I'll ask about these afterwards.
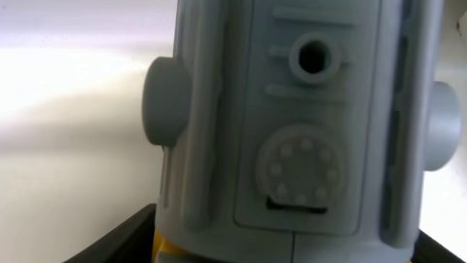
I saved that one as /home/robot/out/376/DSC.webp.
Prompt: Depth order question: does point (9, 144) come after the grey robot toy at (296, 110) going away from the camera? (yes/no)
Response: yes

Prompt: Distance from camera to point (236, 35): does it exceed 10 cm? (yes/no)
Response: no

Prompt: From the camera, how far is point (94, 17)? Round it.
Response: approx. 18 cm

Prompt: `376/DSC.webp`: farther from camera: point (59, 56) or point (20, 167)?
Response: point (59, 56)

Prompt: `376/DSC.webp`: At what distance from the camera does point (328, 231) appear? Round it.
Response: approx. 5 cm

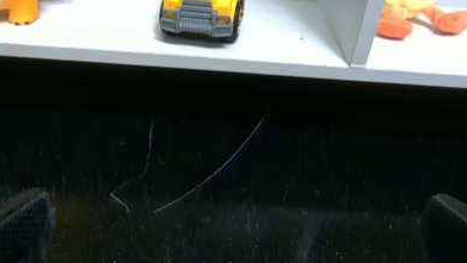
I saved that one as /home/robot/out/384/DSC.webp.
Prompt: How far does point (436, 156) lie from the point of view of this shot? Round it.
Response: approx. 36 cm

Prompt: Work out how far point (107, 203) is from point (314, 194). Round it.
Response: approx. 16 cm

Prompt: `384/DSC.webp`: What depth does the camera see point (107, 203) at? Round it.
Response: approx. 29 cm

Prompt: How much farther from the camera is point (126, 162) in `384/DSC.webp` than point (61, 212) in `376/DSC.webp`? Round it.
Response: 20 cm

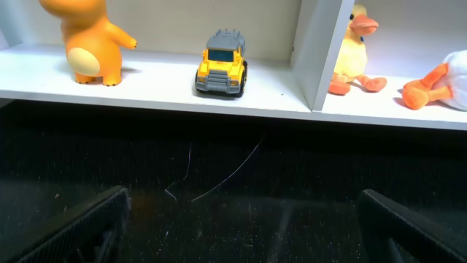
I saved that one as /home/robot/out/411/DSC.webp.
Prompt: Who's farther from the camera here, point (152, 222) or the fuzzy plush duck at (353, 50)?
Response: the fuzzy plush duck at (353, 50)

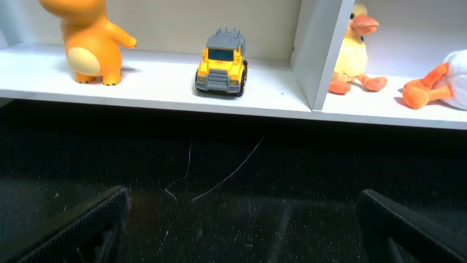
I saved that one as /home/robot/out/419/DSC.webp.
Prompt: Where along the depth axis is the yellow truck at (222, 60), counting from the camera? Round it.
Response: approx. 29 cm

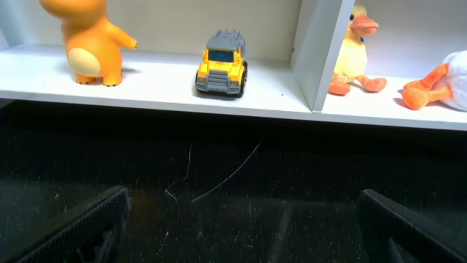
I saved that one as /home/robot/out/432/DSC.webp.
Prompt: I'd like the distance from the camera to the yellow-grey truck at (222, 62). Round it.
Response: approx. 29 cm

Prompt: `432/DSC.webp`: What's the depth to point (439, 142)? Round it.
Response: approx. 41 cm

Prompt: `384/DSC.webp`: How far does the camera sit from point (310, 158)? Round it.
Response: approx. 35 cm

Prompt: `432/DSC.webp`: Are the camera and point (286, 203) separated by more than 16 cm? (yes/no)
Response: yes

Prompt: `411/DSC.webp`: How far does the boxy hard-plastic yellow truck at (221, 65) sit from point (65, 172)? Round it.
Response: approx. 25 cm

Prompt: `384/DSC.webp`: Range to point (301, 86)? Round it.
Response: approx. 44 cm

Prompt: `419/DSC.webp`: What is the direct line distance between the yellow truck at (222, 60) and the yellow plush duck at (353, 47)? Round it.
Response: approx. 19 cm

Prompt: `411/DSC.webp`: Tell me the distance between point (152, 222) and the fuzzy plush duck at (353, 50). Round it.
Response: approx. 34 cm

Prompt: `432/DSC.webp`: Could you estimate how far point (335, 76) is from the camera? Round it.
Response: approx. 34 cm

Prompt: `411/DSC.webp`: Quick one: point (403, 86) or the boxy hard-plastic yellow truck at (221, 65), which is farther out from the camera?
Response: point (403, 86)

